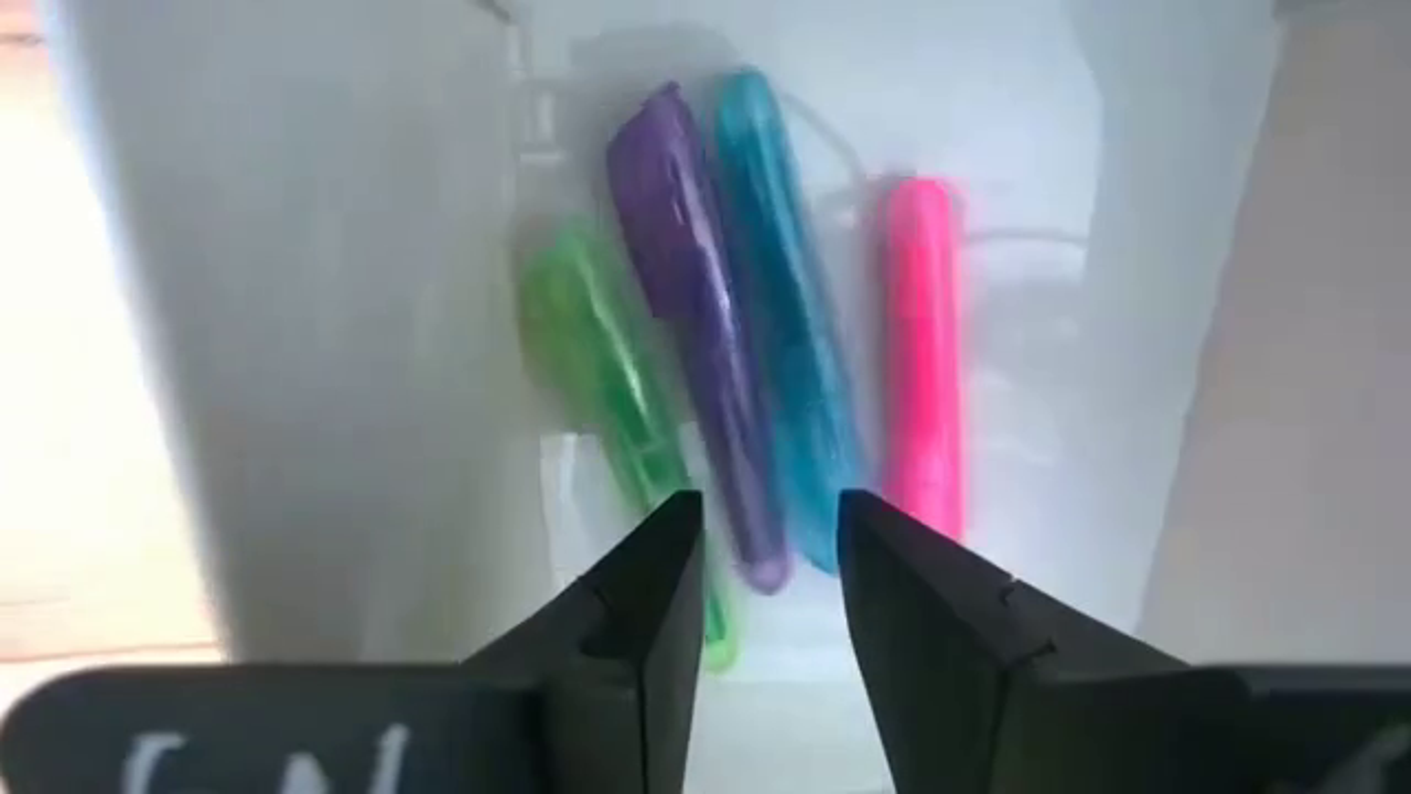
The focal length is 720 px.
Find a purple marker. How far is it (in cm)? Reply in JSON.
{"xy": [664, 190], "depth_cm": 10.6}
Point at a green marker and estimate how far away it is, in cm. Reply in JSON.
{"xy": [585, 327], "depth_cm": 11.6}
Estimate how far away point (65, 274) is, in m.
0.110
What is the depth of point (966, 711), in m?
0.066
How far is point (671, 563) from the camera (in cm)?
7.9
